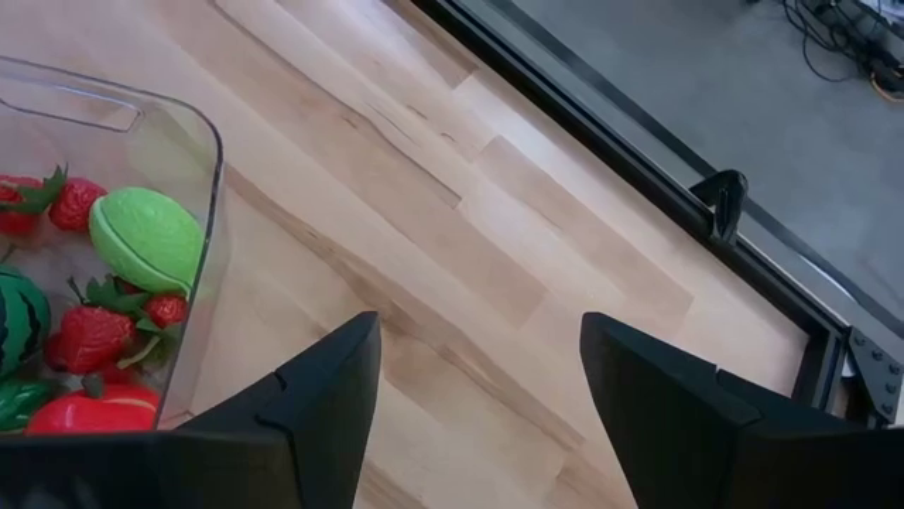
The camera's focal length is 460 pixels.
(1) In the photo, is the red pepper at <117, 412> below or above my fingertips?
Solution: below
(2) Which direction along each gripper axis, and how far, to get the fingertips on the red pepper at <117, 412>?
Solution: 0.169m left, 0.092m down and 0.080m forward
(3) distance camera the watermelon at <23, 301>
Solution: 0.224m
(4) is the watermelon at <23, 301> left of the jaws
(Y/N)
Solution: Y
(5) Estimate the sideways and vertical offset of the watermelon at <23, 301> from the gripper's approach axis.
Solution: 0.220m left and 0.046m down
